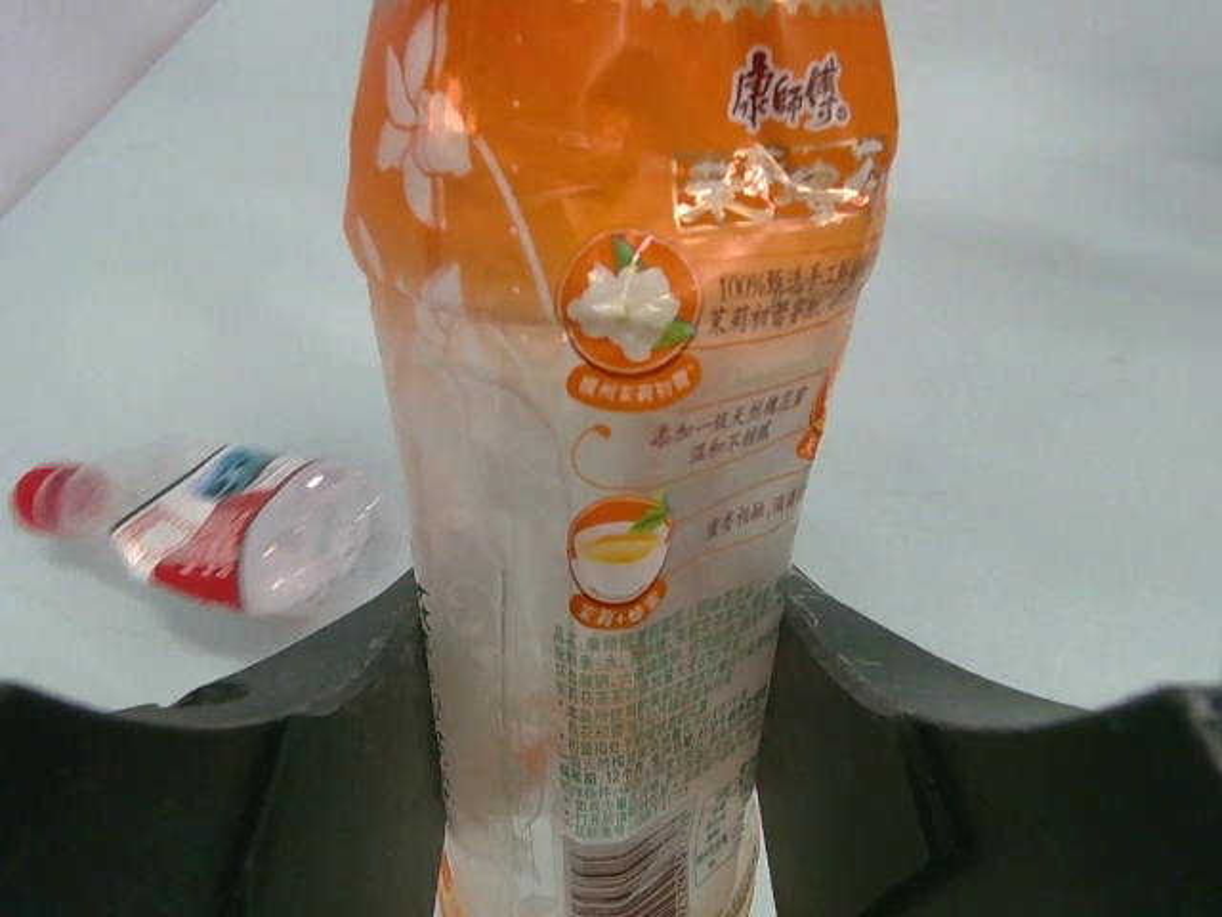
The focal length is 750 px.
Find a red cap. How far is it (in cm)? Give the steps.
Position in the image: (35, 501)
Edge pixels: (30, 527), (51, 464)
Apparent span = √((51 − 30)² + (527 − 464)²) = 66 px
Physical span ≈ 2.9 cm
Distance from the camera = focal length × physical span / apparent span = 750 × 2.9 / 66 = 33.0 cm
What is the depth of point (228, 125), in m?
0.488
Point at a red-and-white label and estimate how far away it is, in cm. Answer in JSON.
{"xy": [180, 543], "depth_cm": 28.4}
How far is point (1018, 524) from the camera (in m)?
0.273
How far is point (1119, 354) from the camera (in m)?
0.294
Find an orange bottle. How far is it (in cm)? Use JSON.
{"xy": [617, 201], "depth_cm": 6.5}
